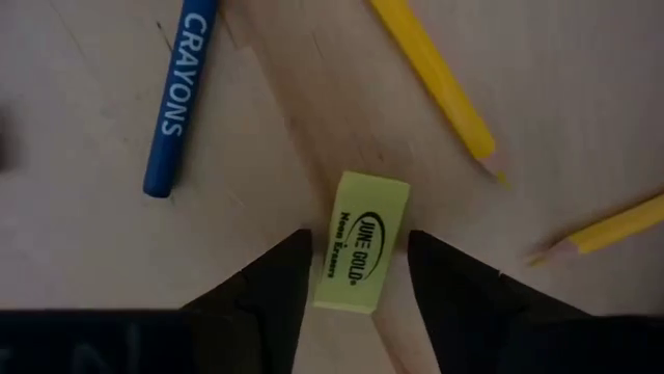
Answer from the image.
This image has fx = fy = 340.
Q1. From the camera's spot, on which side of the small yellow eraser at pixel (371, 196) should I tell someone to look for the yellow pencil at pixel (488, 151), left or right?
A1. right

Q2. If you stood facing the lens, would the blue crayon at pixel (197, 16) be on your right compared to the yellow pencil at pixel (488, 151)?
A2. yes

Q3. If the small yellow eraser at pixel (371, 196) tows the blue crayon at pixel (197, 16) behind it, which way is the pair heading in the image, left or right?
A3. right

